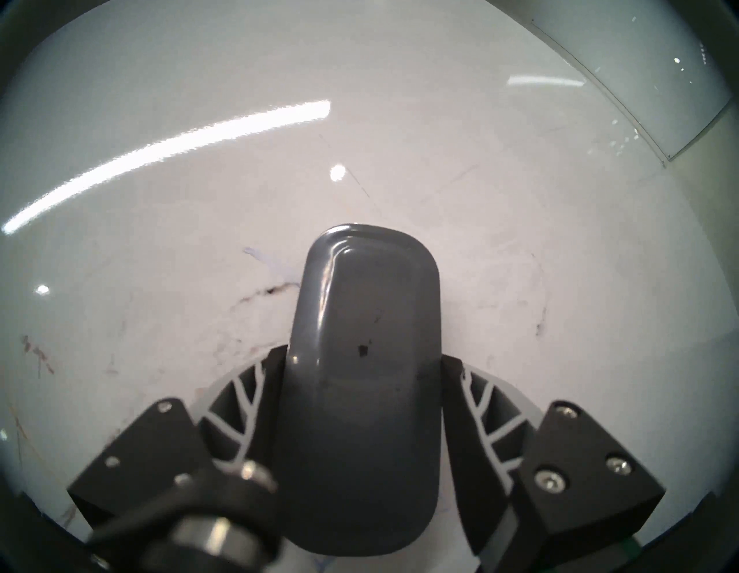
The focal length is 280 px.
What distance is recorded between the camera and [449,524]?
0.344 feet

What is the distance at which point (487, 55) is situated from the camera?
0.928ft

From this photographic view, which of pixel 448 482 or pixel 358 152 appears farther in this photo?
pixel 358 152

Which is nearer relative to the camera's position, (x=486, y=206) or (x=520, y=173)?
(x=486, y=206)

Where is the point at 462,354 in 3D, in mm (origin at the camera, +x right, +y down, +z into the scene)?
(47, 35, 137)

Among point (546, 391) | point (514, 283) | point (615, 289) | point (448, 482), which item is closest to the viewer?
point (448, 482)

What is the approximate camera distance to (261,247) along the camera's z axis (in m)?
0.133

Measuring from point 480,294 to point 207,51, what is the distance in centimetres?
26.8

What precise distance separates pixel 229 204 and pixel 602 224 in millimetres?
278

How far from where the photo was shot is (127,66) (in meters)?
0.162

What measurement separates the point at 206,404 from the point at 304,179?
123 millimetres

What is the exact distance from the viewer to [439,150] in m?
0.191

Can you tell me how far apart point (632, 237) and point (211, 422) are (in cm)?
32.7

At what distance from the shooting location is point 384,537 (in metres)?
0.080

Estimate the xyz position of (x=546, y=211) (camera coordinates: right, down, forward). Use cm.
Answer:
(13.2, -5.3, 19.5)

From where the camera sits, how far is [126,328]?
10.5cm

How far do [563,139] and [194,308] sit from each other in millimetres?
335

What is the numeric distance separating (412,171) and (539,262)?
0.329 feet

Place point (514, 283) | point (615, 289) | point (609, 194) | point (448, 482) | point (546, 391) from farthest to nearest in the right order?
point (609, 194) → point (615, 289) → point (514, 283) → point (546, 391) → point (448, 482)

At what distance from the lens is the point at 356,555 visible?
7.7 cm

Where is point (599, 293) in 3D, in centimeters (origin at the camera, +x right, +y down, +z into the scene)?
(16.3, 0.7, 17.8)

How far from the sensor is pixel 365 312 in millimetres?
101
